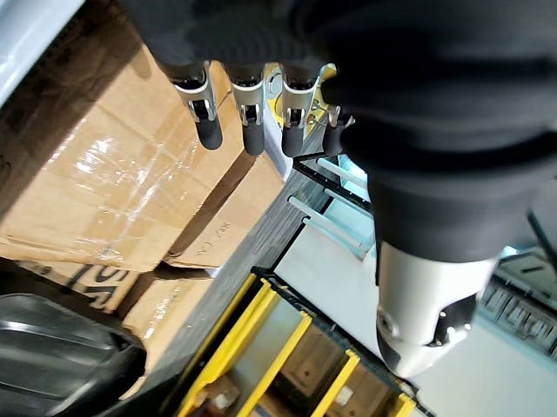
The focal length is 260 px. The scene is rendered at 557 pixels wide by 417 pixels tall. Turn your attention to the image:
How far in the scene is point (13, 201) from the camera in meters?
0.15

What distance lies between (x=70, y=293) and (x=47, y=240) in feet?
0.25

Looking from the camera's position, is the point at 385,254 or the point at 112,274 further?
the point at 112,274

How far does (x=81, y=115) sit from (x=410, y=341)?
0.19 meters

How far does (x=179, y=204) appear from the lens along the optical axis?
0.848 feet

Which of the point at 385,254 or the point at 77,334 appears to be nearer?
the point at 385,254

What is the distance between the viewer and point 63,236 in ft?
0.60

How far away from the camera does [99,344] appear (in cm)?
29.6

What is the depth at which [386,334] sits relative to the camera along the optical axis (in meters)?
0.08

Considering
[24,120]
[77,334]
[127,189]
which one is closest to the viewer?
[24,120]

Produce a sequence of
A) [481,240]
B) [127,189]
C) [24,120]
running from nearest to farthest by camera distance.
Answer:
[481,240]
[24,120]
[127,189]

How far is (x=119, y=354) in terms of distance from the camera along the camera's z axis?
1.081 feet

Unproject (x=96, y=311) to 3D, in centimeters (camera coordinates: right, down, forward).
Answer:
(-18.9, 9.4, 26.1)

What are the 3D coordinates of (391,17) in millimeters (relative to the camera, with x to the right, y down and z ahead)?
(17, -31, 42)

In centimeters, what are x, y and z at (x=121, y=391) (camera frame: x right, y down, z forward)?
(-23.1, 24.5, 36.6)

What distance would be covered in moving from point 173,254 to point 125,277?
0.06m

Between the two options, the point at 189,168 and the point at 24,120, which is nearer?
the point at 24,120

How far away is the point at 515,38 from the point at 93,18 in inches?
8.04

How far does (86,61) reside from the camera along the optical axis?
0.15 m

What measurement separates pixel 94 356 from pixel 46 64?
0.994ft

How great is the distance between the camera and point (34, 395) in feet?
0.87

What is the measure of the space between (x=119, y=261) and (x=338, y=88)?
257mm

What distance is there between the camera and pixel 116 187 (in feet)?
0.64
